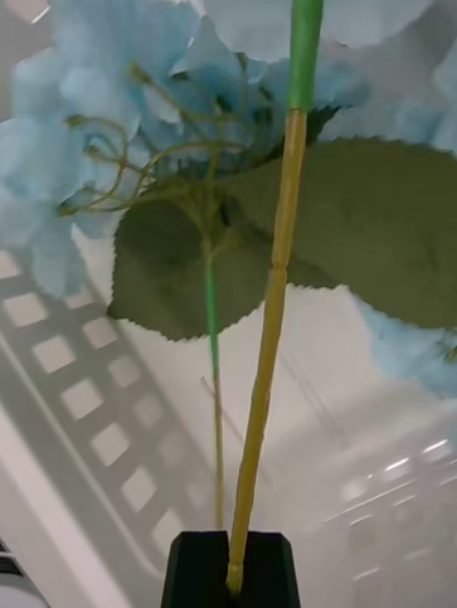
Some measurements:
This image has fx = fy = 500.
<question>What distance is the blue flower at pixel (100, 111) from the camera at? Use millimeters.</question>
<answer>180 millimeters</answer>
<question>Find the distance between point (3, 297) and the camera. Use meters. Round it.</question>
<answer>0.23 meters</answer>
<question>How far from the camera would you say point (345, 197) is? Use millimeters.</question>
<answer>177 millimeters</answer>
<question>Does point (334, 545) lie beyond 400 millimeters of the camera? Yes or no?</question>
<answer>No</answer>
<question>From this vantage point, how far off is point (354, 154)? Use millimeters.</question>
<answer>174 millimeters</answer>
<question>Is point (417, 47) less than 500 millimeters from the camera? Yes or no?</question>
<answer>Yes</answer>
